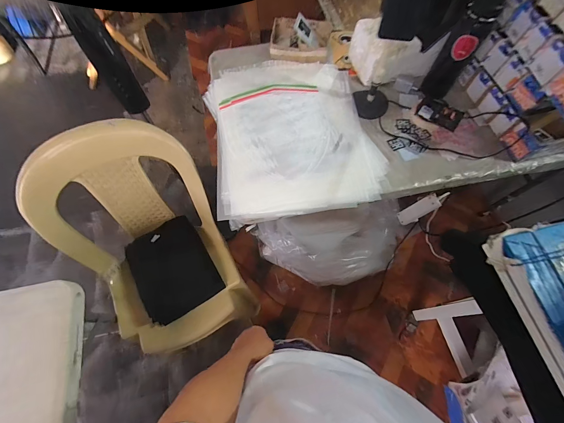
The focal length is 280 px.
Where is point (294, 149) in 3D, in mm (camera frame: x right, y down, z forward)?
(32, -164, 737)

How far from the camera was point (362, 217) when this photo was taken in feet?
3.216

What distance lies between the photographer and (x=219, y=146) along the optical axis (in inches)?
29.16

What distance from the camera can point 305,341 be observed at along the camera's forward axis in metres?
0.712

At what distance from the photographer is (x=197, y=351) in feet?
4.167

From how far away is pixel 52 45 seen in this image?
6.702 feet

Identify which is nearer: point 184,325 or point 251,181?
point 251,181

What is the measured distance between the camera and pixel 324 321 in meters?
1.263

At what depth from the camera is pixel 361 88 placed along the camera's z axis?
2.686 feet

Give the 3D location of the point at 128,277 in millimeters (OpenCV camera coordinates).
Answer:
(-509, 220, 923)

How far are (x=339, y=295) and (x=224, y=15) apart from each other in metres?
2.294

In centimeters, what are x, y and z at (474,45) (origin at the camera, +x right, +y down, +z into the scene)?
(46.4, -40.1, 67.0)

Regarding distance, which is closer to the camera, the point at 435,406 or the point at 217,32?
the point at 435,406

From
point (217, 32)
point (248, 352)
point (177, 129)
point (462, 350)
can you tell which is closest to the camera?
point (248, 352)

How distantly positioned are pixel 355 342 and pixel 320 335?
0.161 m

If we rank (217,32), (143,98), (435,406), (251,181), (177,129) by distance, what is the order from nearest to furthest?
(251,181) → (143,98) → (435,406) → (177,129) → (217,32)

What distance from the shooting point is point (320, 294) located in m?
1.315

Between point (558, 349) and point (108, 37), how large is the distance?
108.7 cm

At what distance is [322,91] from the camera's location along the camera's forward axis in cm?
83.4

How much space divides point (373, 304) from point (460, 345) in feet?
1.196

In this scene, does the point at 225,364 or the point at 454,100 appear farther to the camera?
the point at 454,100

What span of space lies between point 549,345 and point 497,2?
26.36 inches

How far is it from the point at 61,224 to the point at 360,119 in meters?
0.889
